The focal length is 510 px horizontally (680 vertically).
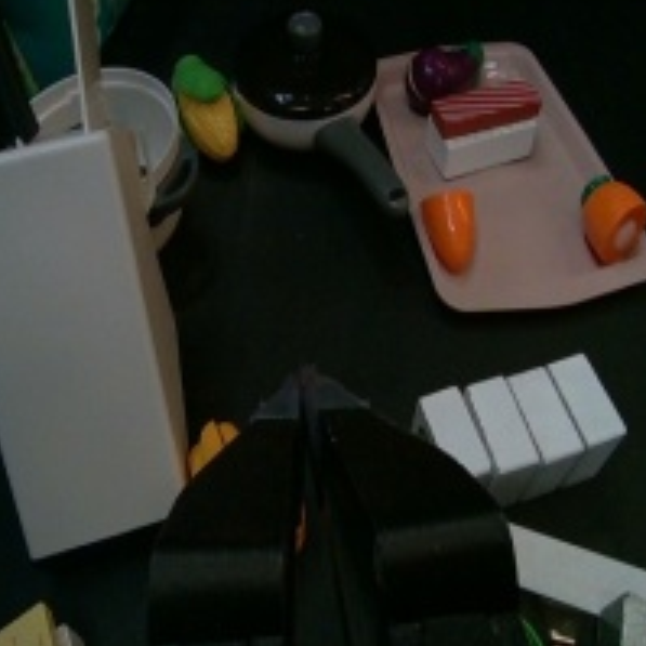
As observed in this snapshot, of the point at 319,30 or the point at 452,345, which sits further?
the point at 319,30

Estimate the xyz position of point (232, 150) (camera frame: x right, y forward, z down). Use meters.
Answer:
(-0.068, 0.377, -0.097)

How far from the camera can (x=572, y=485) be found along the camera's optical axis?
0.884 ft

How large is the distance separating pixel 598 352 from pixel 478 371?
7.3cm

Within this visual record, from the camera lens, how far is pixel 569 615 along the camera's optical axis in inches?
8.19

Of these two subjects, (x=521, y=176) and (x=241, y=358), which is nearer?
(x=241, y=358)

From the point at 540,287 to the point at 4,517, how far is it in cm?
32.2

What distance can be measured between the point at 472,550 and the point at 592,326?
0.930 ft

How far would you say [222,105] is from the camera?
37.5 cm

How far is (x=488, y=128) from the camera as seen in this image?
1.205 feet

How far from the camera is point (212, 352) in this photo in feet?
1.01

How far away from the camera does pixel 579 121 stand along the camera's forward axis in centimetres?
41.2

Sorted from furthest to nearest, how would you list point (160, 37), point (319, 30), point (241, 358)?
point (160, 37), point (319, 30), point (241, 358)

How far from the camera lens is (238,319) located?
0.32 meters

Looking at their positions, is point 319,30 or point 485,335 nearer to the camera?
point 485,335

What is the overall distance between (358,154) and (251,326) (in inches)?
4.42

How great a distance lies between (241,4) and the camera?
20.05 inches

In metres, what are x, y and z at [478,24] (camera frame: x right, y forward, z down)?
(0.147, 0.484, -0.212)

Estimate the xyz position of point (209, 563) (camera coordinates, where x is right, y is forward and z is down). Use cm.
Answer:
(-1.6, 7.1, 2.5)

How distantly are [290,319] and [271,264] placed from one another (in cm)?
3.9

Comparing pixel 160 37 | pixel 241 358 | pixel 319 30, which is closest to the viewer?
pixel 241 358

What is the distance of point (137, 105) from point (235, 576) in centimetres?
34.4

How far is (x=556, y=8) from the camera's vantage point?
49.7cm
